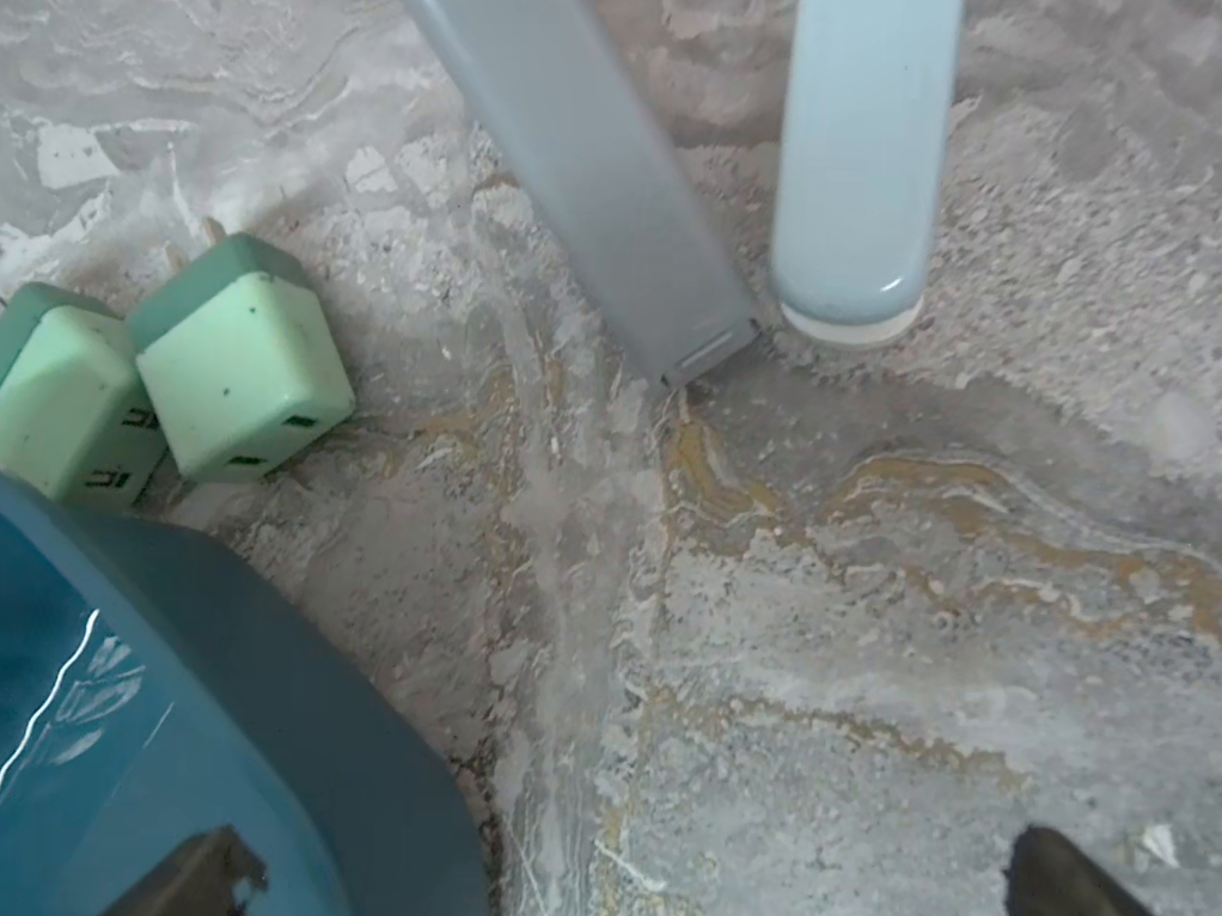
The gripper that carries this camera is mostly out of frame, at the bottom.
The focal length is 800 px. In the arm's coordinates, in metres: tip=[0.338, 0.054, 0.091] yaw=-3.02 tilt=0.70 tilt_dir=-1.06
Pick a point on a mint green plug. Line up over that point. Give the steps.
Mint green plug: at (231, 336)
Going straight down, the gripper lands at: (753, 753)
Offset right in the picture ≈ -0.116 m
Offset up in the picture ≈ 0.086 m
Picture right, in the arm's axes = (cos(yaw), sin(yaw)) = (cos(-3.02), sin(-3.02)) = (-0.993, -0.121)
Picture up, in the arm's axes = (-sin(yaw), cos(yaw)) = (0.121, -0.993)
Move = offset right × picture right + offset up × picture up = -0.116 × (-0.993, -0.121) + 0.086 × (0.121, -0.993) = (0.126, -0.071) m
Target = tip + move = (0.338, 0.054) + (0.126, -0.071) = (0.464, -0.017) m
Distance to move = √(0.126² + (-0.071)²) = 0.145 m
Lined up before moving (within 0.02 m)? 0.145 ≥ 0.02, so no
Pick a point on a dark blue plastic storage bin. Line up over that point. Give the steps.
Dark blue plastic storage bin: at (23, 690)
Going straight down, the gripper lands at: (753, 753)
Offset right in the picture ≈ -0.193 m
Offset up in the picture ≈ 0.005 m
Picture right, in the arm's axes = (cos(yaw), sin(yaw)) = (cos(-3.02), sin(-3.02)) = (-0.993, -0.121)
Picture up, in the arm's axes = (-sin(yaw), cos(yaw)) = (0.121, -0.993)
Move = offset right × picture right + offset up × picture up = -0.193 × (-0.993, -0.121) + 0.005 × (0.121, -0.993) = (0.192, 0.018) m
Target = tip + move = (0.338, 0.054) + (0.192, 0.018) = (0.530, 0.072) m
Distance to move = √(0.192² + 0.018²) = 0.193 m
Lined up before moving (within 0.02 m)? 0.193 ≥ 0.02, so no
